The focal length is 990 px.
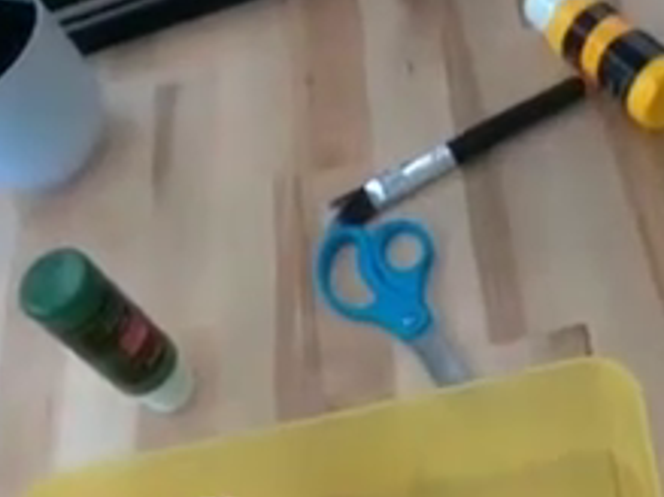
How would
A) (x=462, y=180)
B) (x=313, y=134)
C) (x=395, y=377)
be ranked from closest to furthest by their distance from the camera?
(x=395, y=377) → (x=462, y=180) → (x=313, y=134)

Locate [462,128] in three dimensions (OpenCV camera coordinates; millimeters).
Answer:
(68, -60, 508)

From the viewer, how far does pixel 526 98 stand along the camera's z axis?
0.504 metres

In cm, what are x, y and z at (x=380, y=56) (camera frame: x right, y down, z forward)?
(2.8, -10.5, 56.0)

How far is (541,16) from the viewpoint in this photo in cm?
49.7

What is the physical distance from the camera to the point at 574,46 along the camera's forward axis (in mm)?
477

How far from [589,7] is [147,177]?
259 millimetres

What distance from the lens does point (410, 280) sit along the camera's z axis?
1.510ft

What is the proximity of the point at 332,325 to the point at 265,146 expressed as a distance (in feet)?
0.426

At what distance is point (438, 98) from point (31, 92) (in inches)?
8.42

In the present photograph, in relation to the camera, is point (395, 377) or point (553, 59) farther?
point (553, 59)

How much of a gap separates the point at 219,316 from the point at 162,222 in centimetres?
7.9

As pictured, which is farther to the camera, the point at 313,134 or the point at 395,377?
the point at 313,134

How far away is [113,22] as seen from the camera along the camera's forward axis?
643 mm

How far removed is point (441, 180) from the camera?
0.494 m

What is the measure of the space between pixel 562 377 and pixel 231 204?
250mm

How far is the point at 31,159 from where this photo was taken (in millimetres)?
568

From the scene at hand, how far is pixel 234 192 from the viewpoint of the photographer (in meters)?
0.544

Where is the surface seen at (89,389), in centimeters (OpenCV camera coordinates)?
(-12.2, 7.2, 50.6)

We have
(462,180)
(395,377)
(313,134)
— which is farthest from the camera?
(313,134)

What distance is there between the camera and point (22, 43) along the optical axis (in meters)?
0.551

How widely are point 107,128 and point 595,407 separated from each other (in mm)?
367
